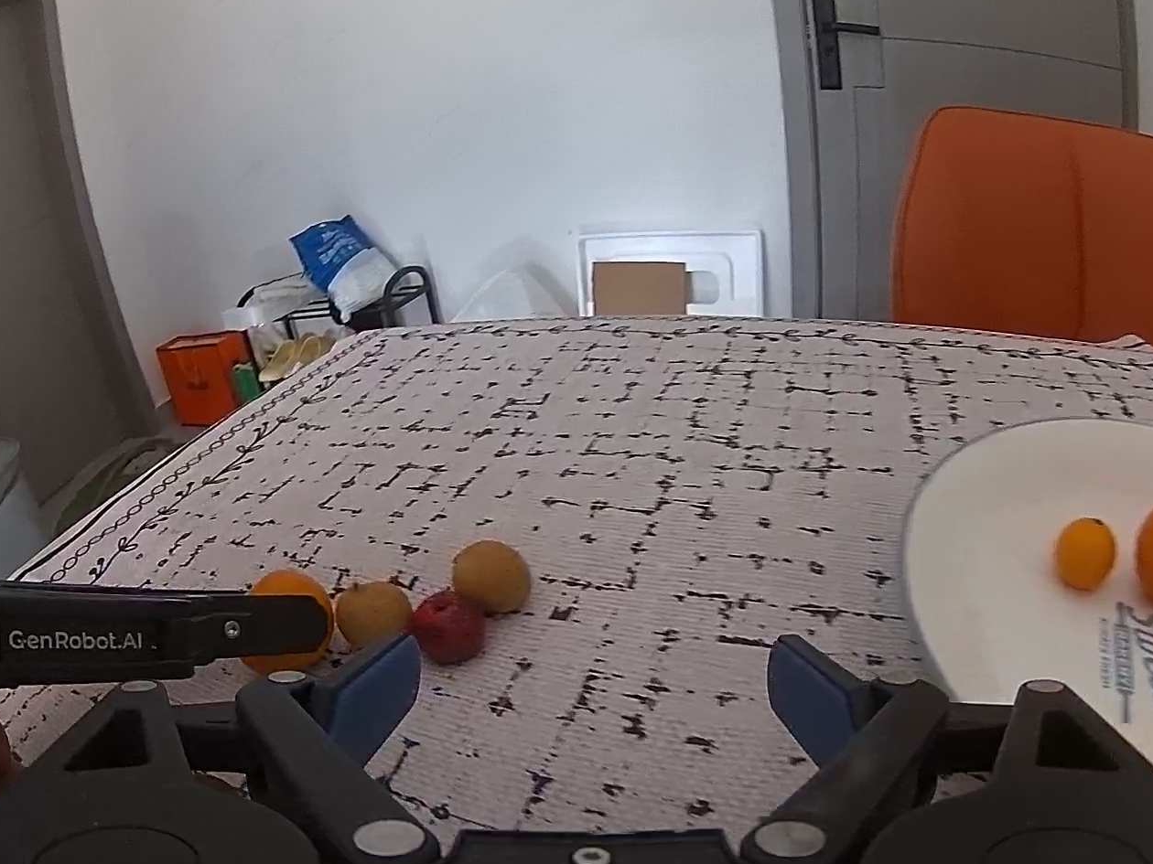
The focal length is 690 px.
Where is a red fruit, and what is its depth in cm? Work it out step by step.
Pixel: (447, 627)
Edges: (430, 596), (468, 660)
Size in pixels = sqrt((468 - 430)**2 + (660 - 596)**2) = 74 px
Real size ~ 2.5 cm
Distance from the camera = focal length * real size / size in pixels = 690 * 2.5 / 74 = 23.3 cm
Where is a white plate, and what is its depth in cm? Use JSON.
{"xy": [1012, 497], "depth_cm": 21.5}
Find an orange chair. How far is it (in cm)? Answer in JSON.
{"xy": [1076, 241], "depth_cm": 56.5}
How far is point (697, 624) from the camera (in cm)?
22.2
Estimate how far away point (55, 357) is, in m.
1.982
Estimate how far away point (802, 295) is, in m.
1.586
